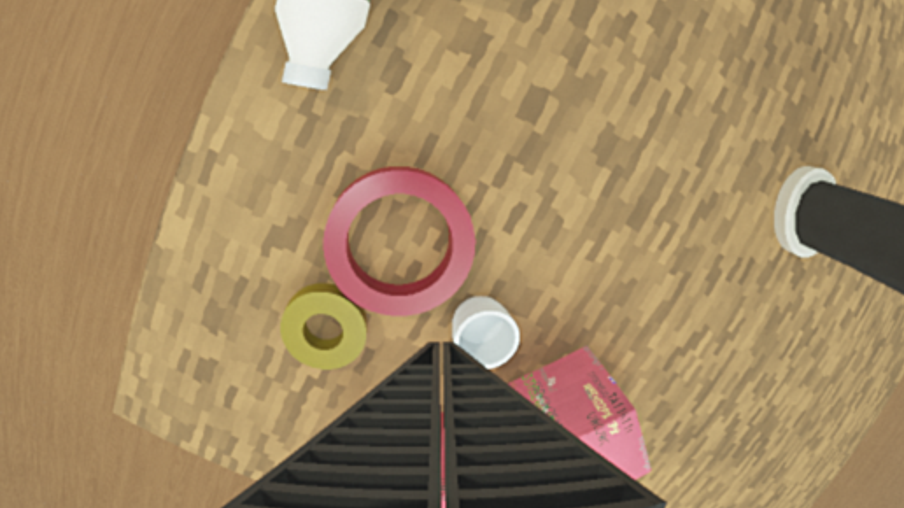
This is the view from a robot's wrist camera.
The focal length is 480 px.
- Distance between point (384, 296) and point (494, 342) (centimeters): 10
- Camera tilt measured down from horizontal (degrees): 70
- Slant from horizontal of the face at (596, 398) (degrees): 90
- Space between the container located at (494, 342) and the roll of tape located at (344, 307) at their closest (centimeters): 7
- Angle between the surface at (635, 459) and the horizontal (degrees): 0
